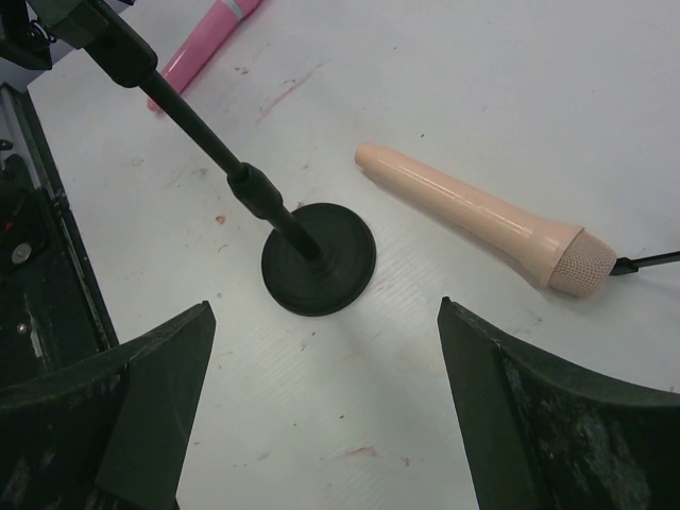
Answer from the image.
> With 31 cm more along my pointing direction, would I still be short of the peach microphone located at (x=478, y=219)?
nope
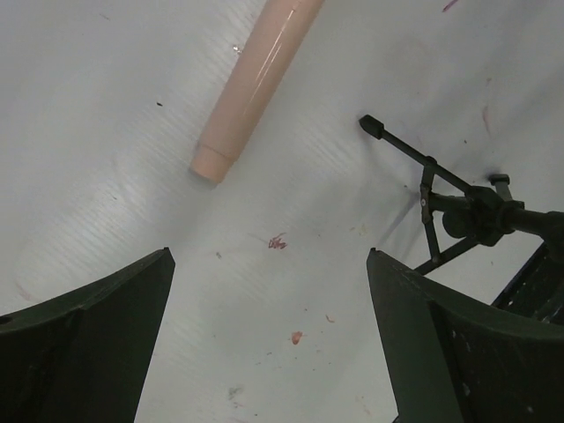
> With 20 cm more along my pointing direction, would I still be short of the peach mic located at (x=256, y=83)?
nope
